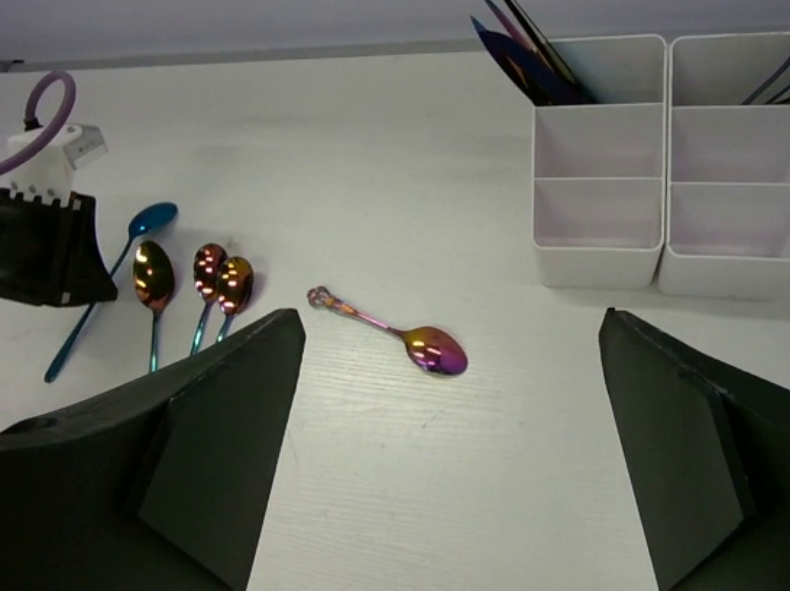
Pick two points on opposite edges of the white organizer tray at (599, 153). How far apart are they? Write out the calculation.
True span ≈ 19.1 cm
Opposite edges: (596, 286), (601, 38)
Span in pixels = √((601 - 596)² + (286 - 38)²) = 248 px
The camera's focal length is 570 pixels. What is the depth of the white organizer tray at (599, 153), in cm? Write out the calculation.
Distance from the camera = focal length × true span / span in pixels = 570 × 19.1 / 248 = 43.9 cm
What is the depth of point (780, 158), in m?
0.424
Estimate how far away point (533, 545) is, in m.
0.388
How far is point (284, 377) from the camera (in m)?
0.135
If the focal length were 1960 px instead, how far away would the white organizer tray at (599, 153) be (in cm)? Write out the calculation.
Distance from the camera = focal length × true span / span in pixels = 1960 × 19.1 / 248 = 151.0 cm
